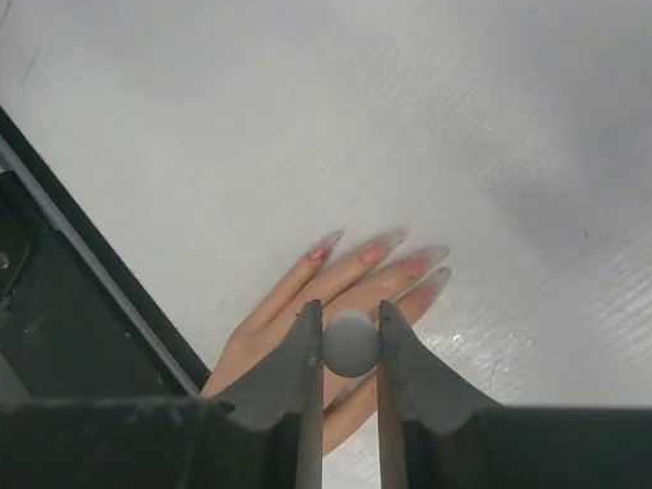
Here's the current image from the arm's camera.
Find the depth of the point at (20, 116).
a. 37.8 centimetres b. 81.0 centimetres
a.
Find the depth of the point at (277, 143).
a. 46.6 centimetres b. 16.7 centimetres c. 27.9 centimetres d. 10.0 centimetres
c.
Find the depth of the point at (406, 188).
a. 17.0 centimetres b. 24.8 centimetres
b.
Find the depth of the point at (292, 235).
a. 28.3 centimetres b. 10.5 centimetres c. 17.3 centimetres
a.
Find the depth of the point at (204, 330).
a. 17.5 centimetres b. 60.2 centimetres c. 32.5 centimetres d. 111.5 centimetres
c.
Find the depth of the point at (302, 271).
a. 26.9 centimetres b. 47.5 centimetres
a.
